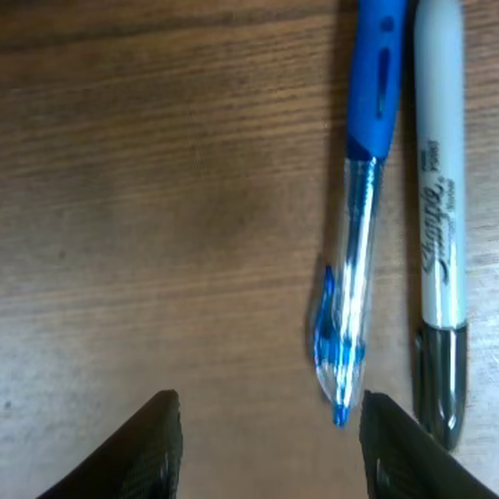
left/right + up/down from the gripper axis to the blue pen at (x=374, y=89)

right 1.0 in and up 2.4 in

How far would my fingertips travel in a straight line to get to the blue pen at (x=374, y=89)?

3.1 in

